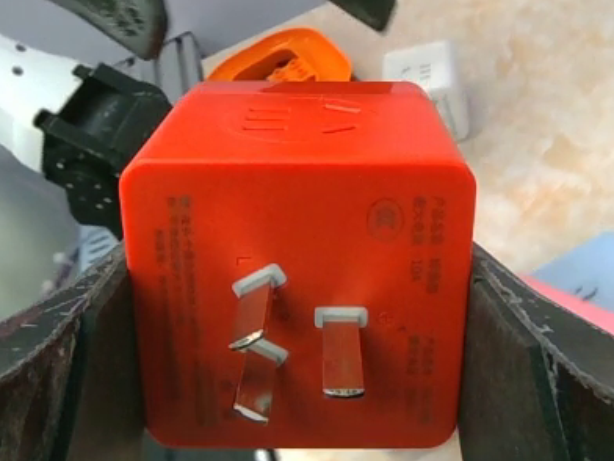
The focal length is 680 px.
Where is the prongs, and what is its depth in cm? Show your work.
Position in the image: (339, 352)
Edge pixels: (340, 308), (340, 397)
Span in pixels = 397 − 308 = 89 px
True span ≈ 1.5 cm
Depth = focal length × true span / span in pixels = 680 × 1.5 / 89 = 11.5 cm
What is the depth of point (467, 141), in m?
0.510
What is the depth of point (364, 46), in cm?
64.2
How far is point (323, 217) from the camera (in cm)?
11.2
